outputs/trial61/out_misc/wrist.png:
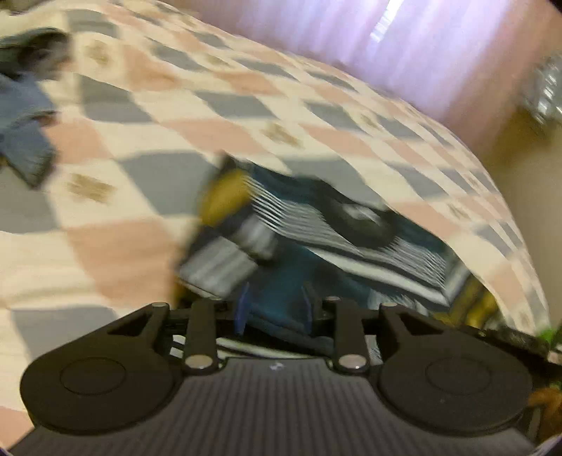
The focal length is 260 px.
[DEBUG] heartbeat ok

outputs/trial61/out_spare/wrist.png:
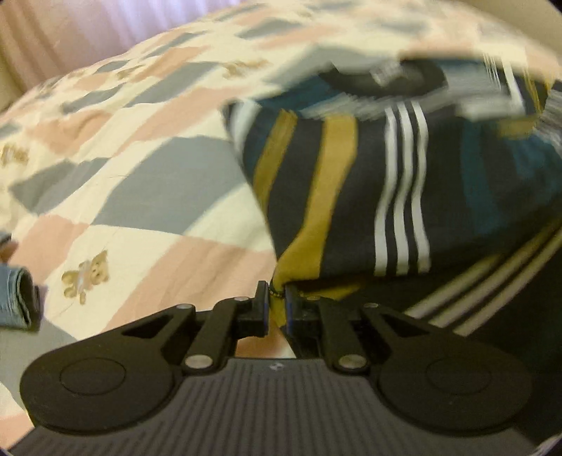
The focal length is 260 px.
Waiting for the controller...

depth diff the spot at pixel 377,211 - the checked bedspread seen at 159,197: -64 mm
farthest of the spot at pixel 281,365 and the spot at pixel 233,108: the spot at pixel 233,108
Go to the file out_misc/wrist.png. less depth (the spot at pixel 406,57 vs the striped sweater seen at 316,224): the striped sweater seen at 316,224
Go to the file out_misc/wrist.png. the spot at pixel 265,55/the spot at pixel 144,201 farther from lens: the spot at pixel 265,55
